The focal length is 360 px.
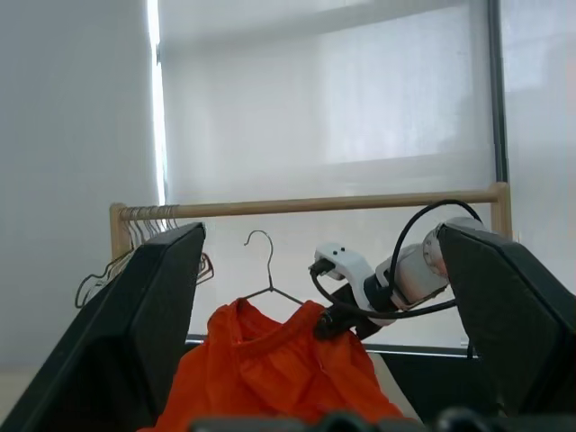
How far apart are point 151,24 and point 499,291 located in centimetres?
152.1

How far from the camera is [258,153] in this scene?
1191mm

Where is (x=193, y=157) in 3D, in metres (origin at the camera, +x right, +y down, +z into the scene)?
(-0.334, -0.206, 1.245)

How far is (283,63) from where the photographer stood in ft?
3.759

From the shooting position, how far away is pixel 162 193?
134.2cm

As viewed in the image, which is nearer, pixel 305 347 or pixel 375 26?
pixel 305 347

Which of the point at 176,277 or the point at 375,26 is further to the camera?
the point at 375,26

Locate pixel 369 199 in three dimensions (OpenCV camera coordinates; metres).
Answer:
(0.167, -0.035, 0.727)

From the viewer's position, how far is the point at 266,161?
3.896 ft

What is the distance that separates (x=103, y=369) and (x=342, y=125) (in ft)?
3.692

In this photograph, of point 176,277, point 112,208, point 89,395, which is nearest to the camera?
point 89,395

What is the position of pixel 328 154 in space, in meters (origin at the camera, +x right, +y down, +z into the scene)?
(0.131, -0.200, 1.138)

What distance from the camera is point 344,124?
1.120 metres

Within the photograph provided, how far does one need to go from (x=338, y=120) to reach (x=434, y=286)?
2.776 feet

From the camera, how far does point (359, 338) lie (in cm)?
43.9

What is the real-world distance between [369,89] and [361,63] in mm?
84

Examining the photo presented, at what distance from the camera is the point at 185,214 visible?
0.790 meters

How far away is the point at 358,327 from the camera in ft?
1.407

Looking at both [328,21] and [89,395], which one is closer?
[89,395]

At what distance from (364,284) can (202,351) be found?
26.3 centimetres

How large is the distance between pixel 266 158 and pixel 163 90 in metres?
0.456

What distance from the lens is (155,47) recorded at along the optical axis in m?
1.259

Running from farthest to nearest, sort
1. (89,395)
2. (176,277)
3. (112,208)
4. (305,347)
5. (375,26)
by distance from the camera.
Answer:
(375,26), (112,208), (305,347), (176,277), (89,395)
